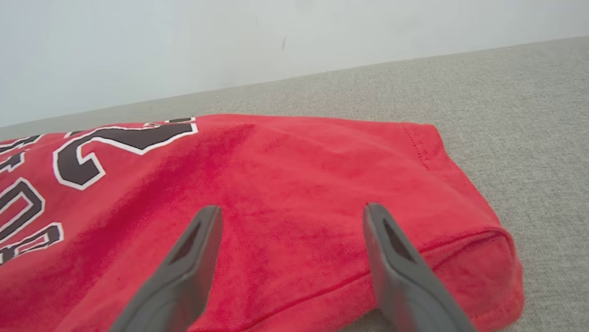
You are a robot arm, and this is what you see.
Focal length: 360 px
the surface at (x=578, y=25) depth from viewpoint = 19 inches
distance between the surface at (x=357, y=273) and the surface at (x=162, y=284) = 3 inches
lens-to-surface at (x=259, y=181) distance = 7 inches
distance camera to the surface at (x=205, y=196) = 7 inches
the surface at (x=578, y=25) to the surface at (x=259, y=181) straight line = 22 inches
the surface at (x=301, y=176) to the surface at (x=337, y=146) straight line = 1 inch
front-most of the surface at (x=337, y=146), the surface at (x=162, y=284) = The surface at (x=162, y=284)
